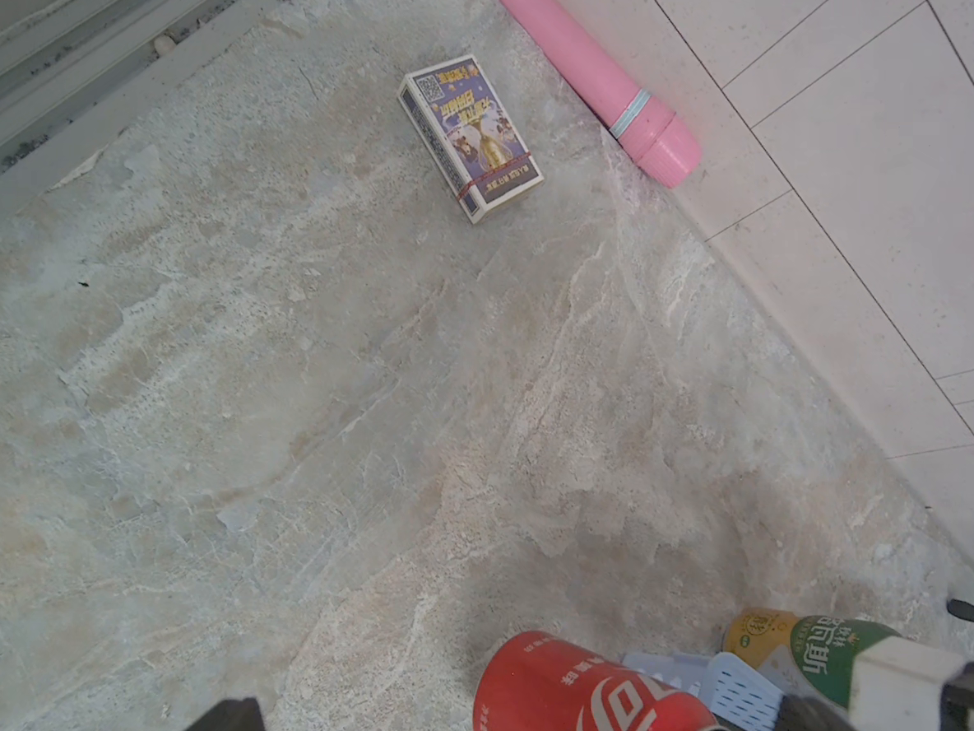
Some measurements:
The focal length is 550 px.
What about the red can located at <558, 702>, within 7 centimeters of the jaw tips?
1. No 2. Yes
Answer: 1
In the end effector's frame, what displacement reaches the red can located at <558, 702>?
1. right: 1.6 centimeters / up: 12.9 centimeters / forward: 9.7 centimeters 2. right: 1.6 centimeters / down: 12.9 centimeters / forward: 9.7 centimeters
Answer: 2
